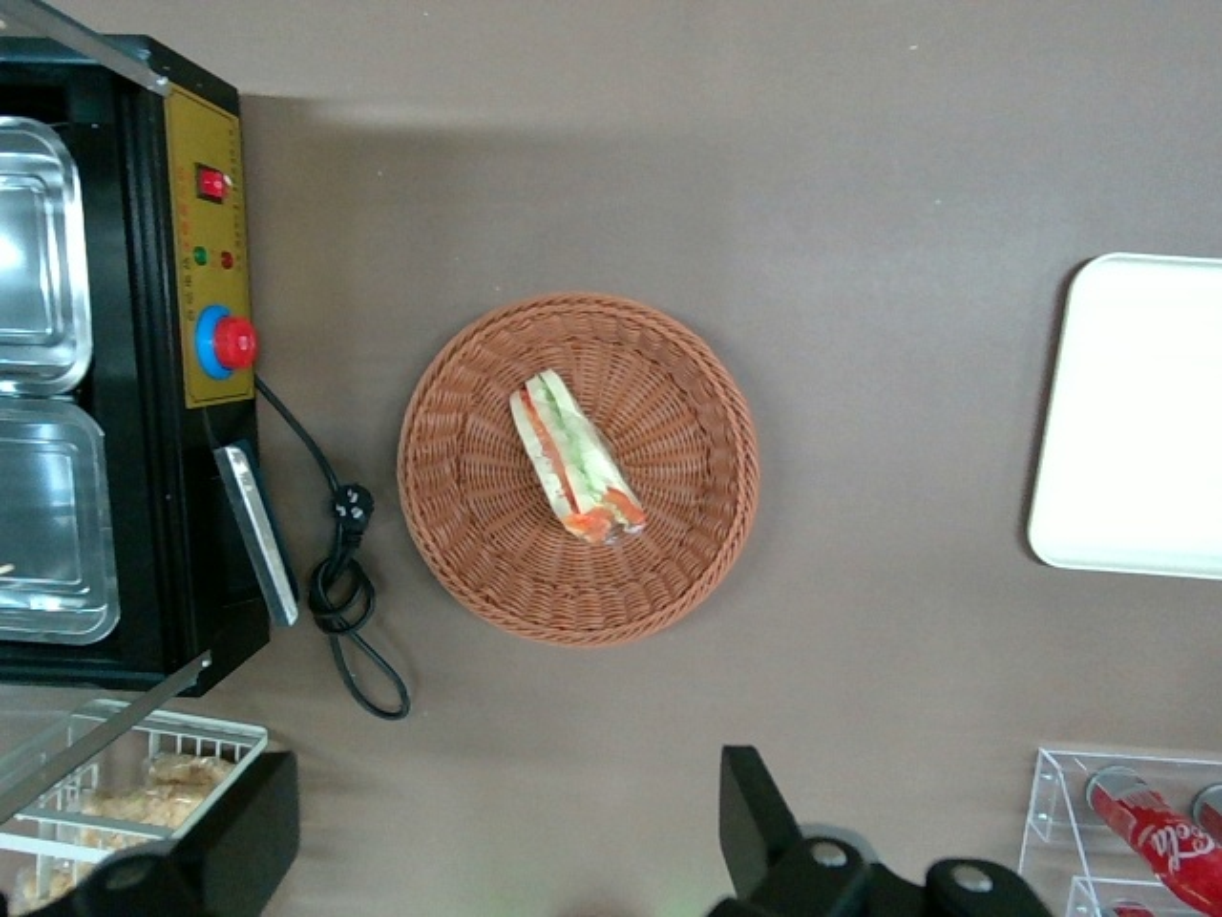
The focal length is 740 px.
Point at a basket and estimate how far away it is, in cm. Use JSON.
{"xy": [461, 554], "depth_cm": 63.6}
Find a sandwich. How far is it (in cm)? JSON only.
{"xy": [573, 455], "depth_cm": 55.5}
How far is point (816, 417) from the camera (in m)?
0.637
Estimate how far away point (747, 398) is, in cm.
63.7
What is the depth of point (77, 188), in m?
0.500
